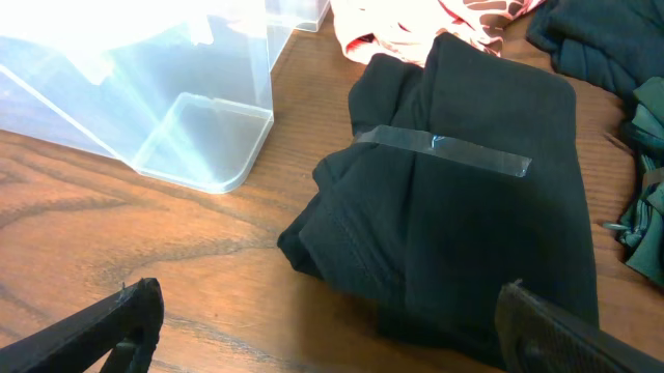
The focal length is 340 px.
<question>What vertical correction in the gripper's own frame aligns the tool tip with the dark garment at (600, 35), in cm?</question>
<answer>up: 7.0 cm</answer>
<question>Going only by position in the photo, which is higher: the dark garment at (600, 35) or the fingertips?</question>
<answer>the dark garment at (600, 35)</answer>
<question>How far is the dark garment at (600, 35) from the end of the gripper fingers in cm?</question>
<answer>26.9 cm</answer>
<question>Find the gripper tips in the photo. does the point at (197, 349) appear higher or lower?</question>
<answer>lower</answer>
